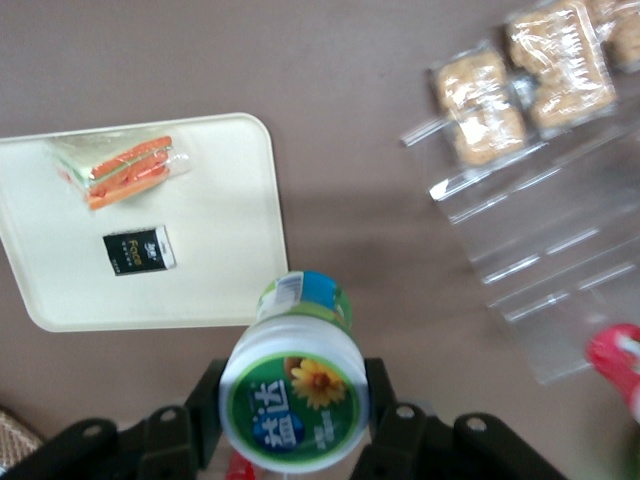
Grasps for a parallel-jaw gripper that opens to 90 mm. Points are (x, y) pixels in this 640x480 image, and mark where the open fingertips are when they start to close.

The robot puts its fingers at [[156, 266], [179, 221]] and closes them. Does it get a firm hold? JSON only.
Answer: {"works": false, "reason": "finger_hits_object"}

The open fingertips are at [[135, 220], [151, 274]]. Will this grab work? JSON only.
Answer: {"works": true}

